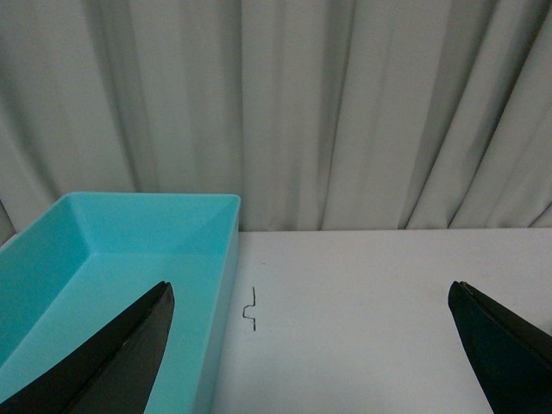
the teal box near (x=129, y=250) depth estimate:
504 millimetres
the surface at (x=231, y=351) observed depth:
372 millimetres
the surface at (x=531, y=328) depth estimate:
79 millimetres
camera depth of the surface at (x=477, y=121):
461 millimetres
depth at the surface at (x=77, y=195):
451 millimetres
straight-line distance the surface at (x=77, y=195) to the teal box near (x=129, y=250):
106 millimetres
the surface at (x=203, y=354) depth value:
254 millimetres
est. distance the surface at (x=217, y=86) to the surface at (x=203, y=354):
310 millimetres
